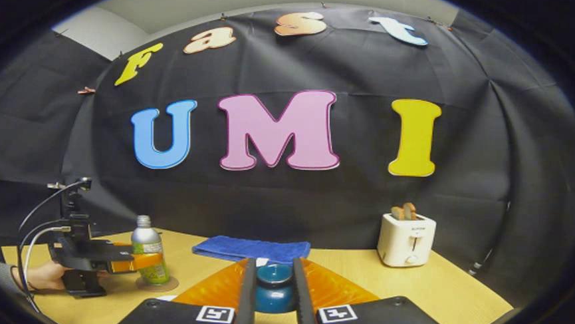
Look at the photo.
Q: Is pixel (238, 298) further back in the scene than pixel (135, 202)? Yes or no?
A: No
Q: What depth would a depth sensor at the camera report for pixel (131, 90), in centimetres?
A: 63.2 centimetres
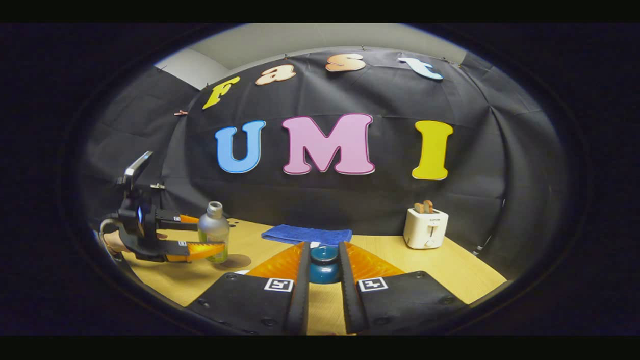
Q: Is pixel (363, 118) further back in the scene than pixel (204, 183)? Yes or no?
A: No
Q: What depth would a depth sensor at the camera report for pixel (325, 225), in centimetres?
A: 63.2 centimetres
